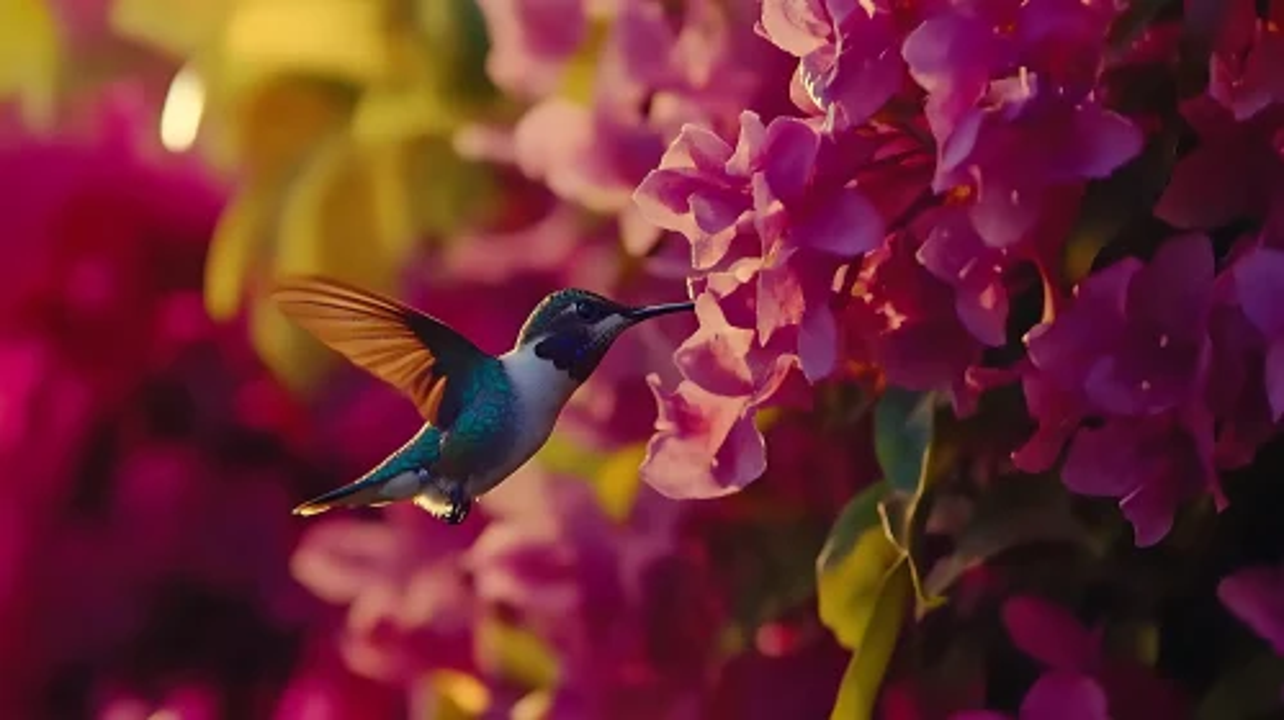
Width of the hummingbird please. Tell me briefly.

Maybe 3.7cm.

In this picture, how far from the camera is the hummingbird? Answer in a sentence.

The hummingbird sits about 59.4cm away.

